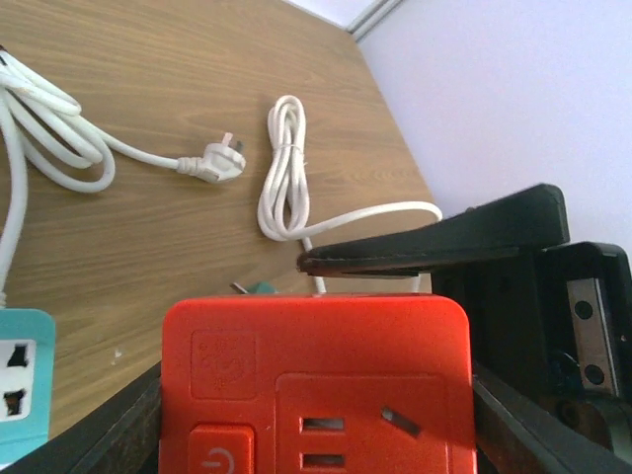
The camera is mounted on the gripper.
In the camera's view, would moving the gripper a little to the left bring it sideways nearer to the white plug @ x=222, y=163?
yes
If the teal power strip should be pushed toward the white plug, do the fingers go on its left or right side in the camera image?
left
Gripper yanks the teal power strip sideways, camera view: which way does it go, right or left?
right
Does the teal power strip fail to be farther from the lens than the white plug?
yes
